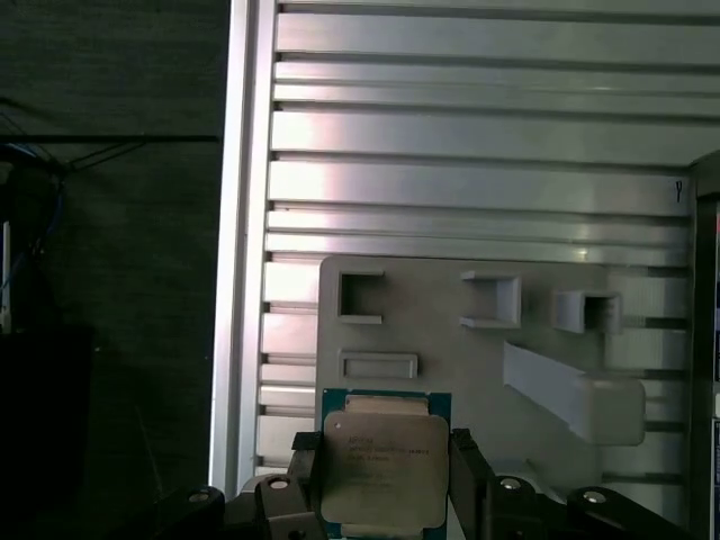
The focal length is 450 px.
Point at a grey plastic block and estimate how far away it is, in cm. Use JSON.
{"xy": [581, 312], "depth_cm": 29.8}
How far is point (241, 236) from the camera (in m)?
0.354
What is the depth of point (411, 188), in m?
0.349
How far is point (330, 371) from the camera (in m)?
0.339
